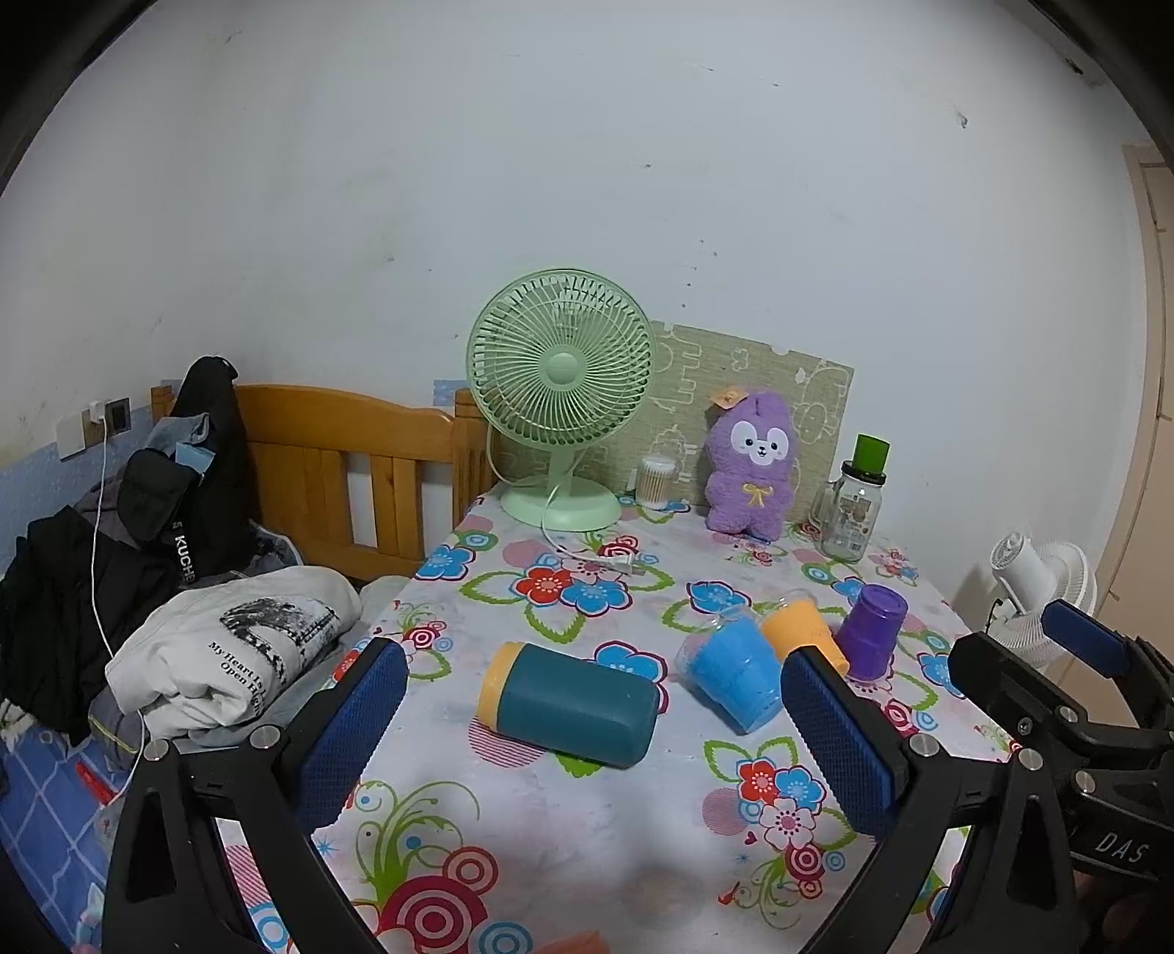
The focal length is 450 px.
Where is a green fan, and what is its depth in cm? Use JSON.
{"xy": [560, 349], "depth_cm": 46.7}
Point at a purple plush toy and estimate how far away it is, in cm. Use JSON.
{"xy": [752, 445], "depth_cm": 62.3}
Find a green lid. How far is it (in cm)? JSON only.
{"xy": [870, 455], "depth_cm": 55.5}
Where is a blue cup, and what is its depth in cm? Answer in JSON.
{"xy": [731, 664], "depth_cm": 30.4}
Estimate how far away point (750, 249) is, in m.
0.586
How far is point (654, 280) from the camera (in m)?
0.622
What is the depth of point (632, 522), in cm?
64.7
